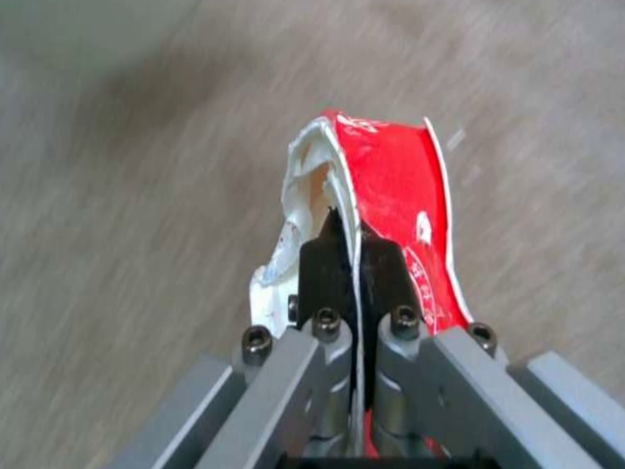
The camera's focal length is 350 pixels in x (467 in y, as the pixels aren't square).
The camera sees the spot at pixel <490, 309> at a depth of 21.6 centimetres.
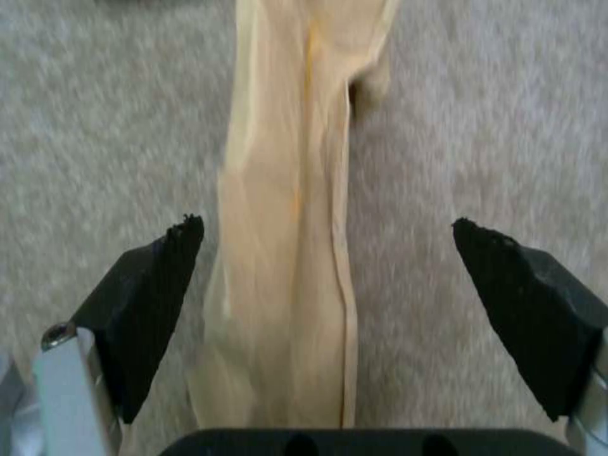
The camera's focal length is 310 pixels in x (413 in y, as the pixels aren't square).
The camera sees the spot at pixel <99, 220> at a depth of 14.4 centimetres.
